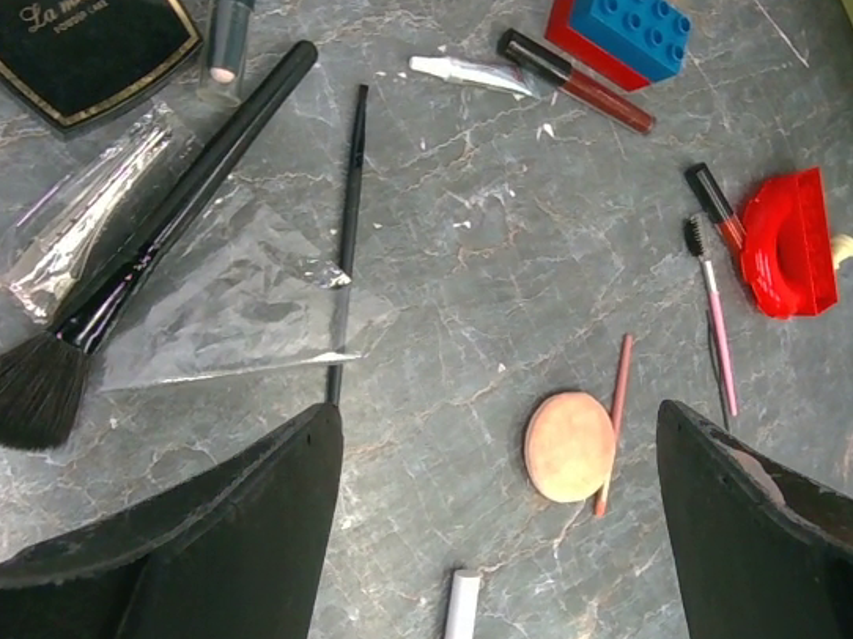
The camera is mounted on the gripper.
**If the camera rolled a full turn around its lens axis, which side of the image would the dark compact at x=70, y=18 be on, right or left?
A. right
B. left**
B.

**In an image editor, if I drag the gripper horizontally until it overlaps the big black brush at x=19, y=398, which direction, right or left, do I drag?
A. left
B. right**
A.

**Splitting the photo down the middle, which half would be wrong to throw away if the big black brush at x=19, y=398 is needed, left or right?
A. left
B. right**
A.

